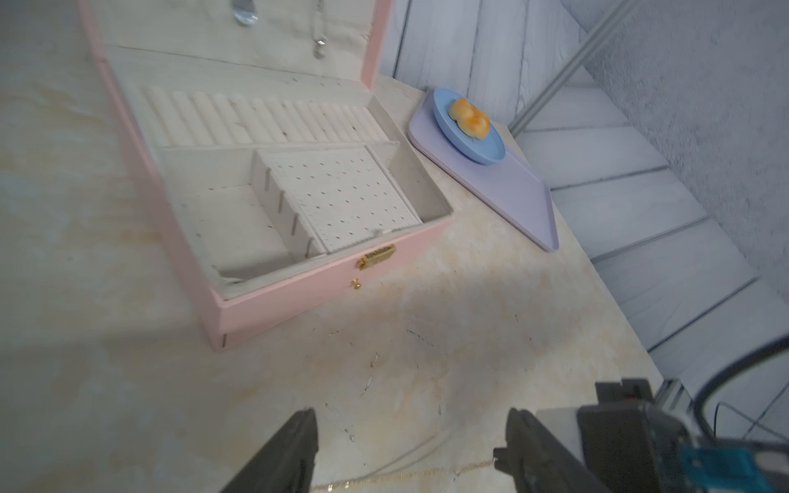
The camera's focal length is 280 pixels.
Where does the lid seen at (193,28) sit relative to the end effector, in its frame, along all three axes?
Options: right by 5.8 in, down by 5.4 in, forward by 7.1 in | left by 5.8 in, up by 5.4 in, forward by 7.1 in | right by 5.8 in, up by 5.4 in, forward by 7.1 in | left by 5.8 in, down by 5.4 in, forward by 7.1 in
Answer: left by 5.8 in, up by 5.4 in, forward by 7.1 in
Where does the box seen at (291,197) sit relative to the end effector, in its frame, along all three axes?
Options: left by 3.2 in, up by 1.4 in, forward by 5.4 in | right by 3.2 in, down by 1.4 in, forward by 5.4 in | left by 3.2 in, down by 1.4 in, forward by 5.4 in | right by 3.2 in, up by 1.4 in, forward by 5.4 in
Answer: left by 3.2 in, up by 1.4 in, forward by 5.4 in
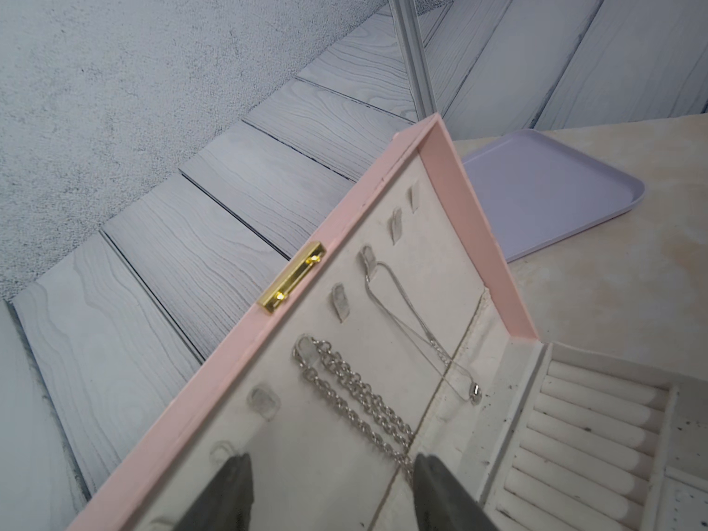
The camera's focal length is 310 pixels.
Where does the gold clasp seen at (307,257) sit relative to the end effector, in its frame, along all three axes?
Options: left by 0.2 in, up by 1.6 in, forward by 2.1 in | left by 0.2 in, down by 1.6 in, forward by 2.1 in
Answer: left by 0.2 in, up by 1.6 in, forward by 2.1 in
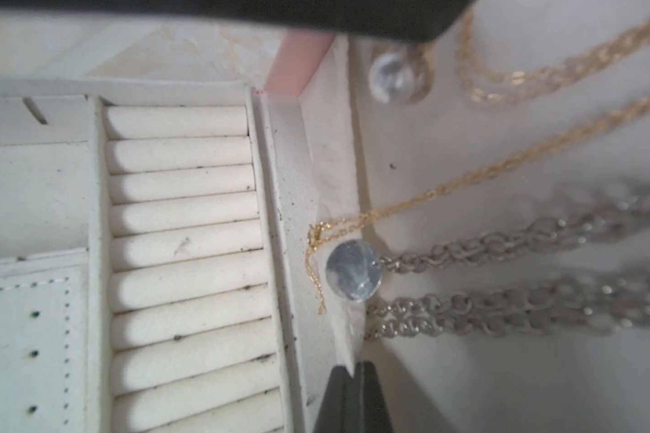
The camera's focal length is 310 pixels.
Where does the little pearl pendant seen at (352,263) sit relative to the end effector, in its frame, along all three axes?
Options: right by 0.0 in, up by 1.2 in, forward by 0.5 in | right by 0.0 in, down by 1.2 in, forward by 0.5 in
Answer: right by 0.0 in, up by 1.2 in, forward by 0.5 in
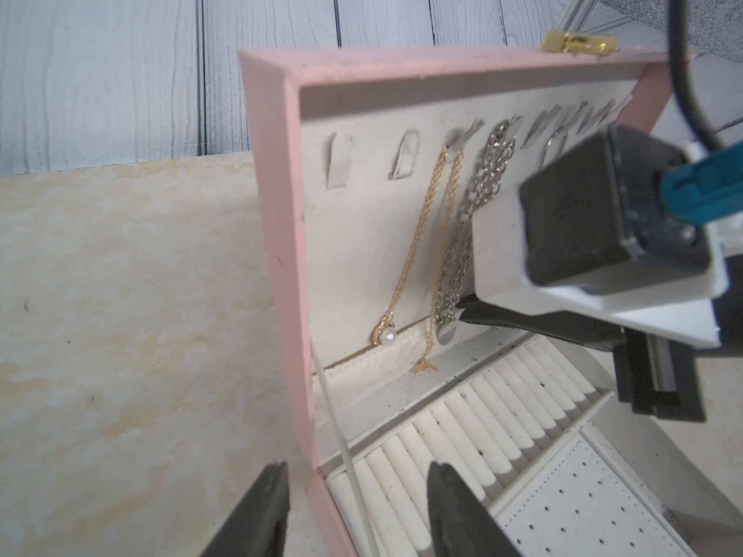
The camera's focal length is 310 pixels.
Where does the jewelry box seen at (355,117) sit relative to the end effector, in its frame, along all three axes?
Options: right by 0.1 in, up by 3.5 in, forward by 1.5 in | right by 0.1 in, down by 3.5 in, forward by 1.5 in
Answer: right by 0.1 in, up by 3.5 in, forward by 1.5 in
